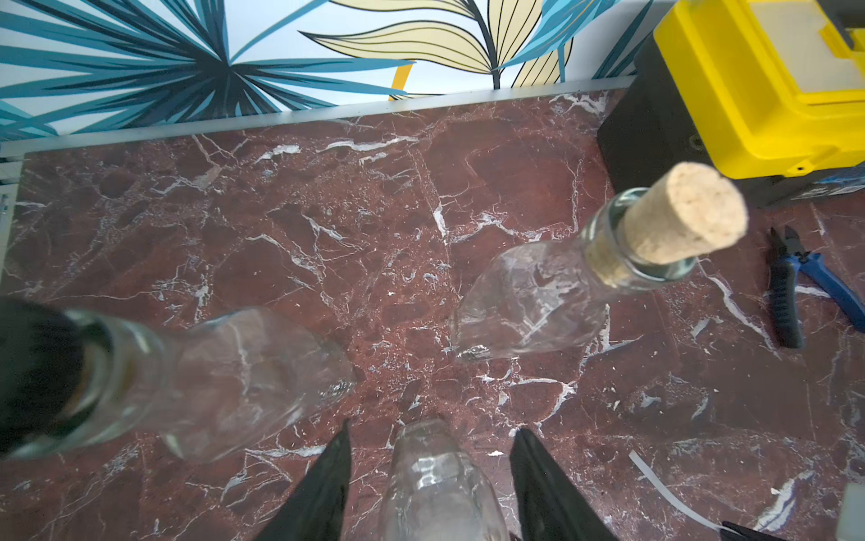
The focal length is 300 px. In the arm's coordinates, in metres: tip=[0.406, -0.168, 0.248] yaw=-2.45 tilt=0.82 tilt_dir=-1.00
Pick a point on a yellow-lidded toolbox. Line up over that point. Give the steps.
Yellow-lidded toolbox: at (761, 64)
Where the gripper would land: (403, 403)
Offset right in the picture ≈ 0.270 m
Offset up in the picture ≈ 0.238 m
Picture right, in the arm's axes = (cos(yaw), sin(yaw)) = (cos(-2.45), sin(-2.45)) = (-0.770, -0.638)
Picture up, in the arm's axes = (-sin(yaw), cos(yaw)) = (0.638, -0.770)
Move = offset right × picture right + offset up × picture up = 0.270 × (-0.770, -0.638) + 0.238 × (0.638, -0.770) = (-0.056, -0.356) m
Target = tip + move = (0.406, -0.168) + (-0.056, -0.356) = (0.350, -0.524) m
Distance to move = √((-0.056)² + (-0.356)²) = 0.360 m
Lined up already (within 0.02 m)? 0.360 ≥ 0.02, so no
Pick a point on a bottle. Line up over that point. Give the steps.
Bottle: at (590, 269)
Where the gripper would land: (403, 403)
Offset right in the picture ≈ 0.055 m
Offset up in the picture ≈ 0.051 m
Picture right, in the arm's axes = (cos(yaw), sin(yaw)) = (cos(-2.45), sin(-2.45)) = (-0.770, -0.638)
Picture up, in the arm's axes = (-sin(yaw), cos(yaw)) = (0.638, -0.770)
Move = offset right × picture right + offset up × picture up = 0.055 × (-0.770, -0.638) + 0.051 × (0.638, -0.770) = (-0.010, -0.074) m
Target = tip + move = (0.406, -0.168) + (-0.010, -0.074) = (0.396, -0.242) m
Distance to move = √((-0.010)² + (-0.074)²) = 0.075 m
Lined up already (within 0.02 m)? 0.075 ≥ 0.02, so no
